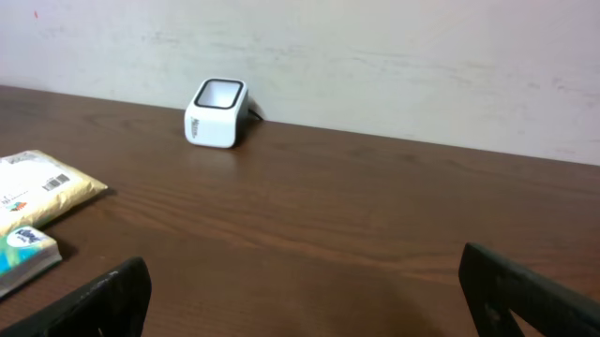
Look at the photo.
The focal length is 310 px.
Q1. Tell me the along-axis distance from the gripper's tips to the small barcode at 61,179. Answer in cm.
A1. 23.8 cm forward.

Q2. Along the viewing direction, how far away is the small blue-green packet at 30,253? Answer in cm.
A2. The depth is 26.5 cm.

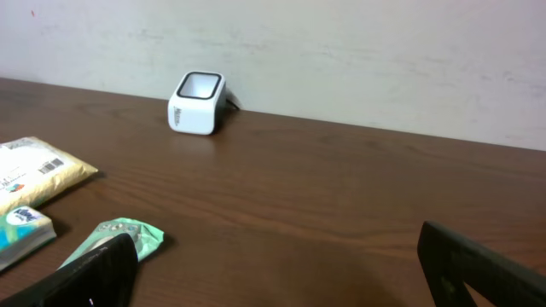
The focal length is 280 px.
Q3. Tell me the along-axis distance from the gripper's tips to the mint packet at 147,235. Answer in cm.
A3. 14.4 cm forward.

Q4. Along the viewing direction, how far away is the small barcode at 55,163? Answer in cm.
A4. The depth is 34.9 cm.

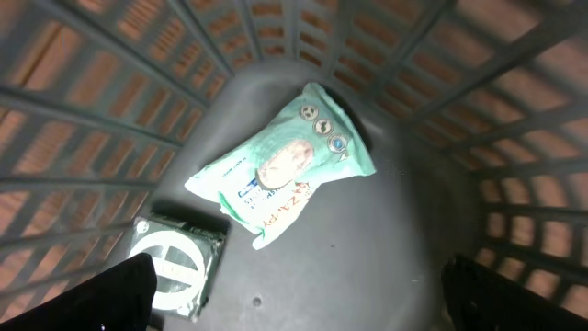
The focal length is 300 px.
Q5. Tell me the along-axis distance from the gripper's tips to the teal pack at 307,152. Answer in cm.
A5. 12.1 cm forward.

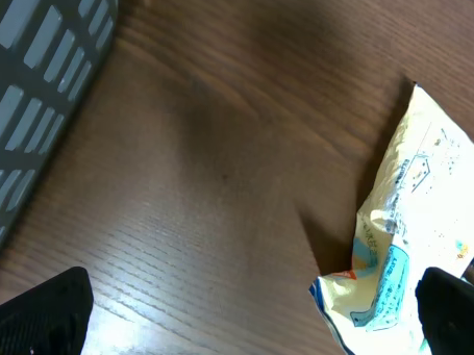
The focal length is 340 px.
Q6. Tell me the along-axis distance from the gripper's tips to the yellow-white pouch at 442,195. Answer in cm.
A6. 14.5 cm forward.

